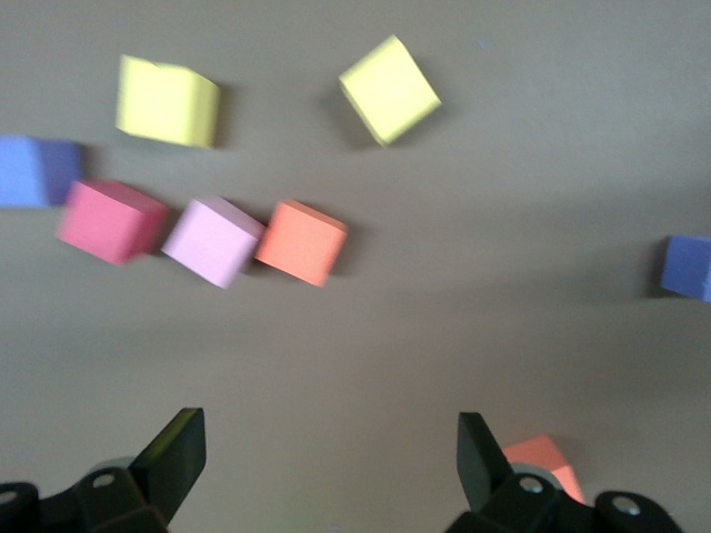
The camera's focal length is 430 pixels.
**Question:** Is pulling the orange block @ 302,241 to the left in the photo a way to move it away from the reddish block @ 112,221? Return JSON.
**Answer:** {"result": "no"}

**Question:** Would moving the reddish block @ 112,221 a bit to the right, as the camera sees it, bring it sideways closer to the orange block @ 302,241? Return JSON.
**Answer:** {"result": "yes"}

